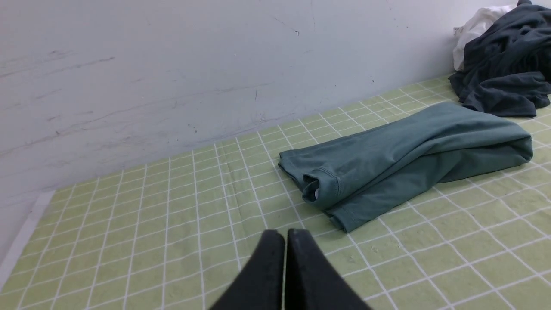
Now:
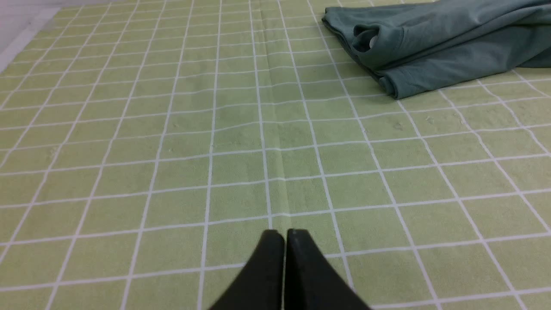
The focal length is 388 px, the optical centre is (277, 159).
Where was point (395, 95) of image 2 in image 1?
[344, 230]
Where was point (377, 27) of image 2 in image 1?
[318, 180]
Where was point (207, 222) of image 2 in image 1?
out of view
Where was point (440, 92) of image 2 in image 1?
[379, 219]
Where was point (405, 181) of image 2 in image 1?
out of view
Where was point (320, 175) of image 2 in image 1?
out of view
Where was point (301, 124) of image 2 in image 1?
hidden
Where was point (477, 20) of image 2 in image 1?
[392, 159]
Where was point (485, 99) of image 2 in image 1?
[414, 220]
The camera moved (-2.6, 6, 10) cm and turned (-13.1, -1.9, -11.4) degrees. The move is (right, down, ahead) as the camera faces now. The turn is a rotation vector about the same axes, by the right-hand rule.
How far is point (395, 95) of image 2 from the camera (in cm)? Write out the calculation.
Match in image 1: (344, 230)
Lens distortion: small
Corrected for the turn = (344, 230) rotated by (13.1, 1.9, 11.4) degrees = (349, 154)
Disparity in y = 154 − 95 = 59 px
Pixels from centre = 154 − 159 = -5 px
Depth = (focal length × move down − pixels from centre × move ahead) ÷ disparity = (388 × 6 − (-5) × 10) ÷ 59 = (2328 − (-50)) ÷ 59 = 2378 ÷ 59 = 40.3 cm
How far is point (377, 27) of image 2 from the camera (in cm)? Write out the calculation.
Match in image 1: (318, 180)
Lens distortion: small
Corrected for the turn = (318, 180) rotated by (13.1, 1.9, 11.4) degrees = (335, 100)
Disparity in y = 100 − 27 = 73 px
Pixels from centre = 100 − 159 = -59 px
Depth = (focal length × move down − pixels from centre × move ahead) ÷ disparity = (388 × 6 − (-59) × 10) ÷ 73 = (2328 − (-590)) ÷ 73 = 2918 ÷ 73 = 40.0 cm
